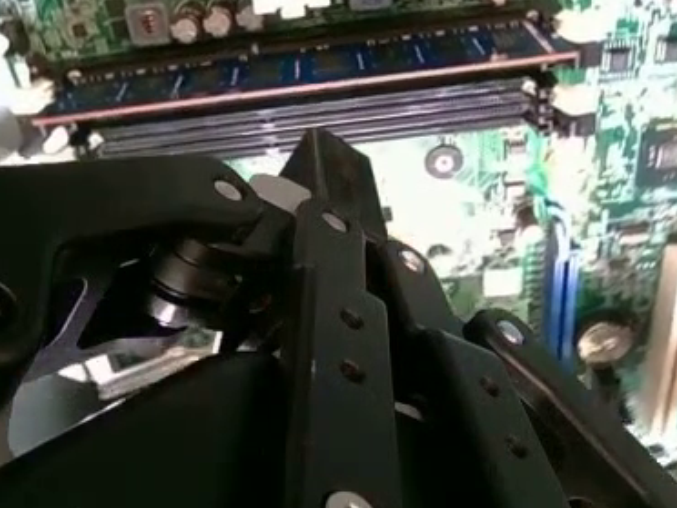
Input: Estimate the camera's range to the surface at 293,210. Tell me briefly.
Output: The depth is 12.4 cm.
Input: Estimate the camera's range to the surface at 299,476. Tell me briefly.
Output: The depth is 6.6 cm.
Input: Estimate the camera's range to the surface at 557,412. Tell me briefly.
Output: The depth is 10.8 cm.
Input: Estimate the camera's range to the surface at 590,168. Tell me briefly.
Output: The depth is 23.3 cm.
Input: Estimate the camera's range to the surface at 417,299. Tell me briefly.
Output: The depth is 11.4 cm.
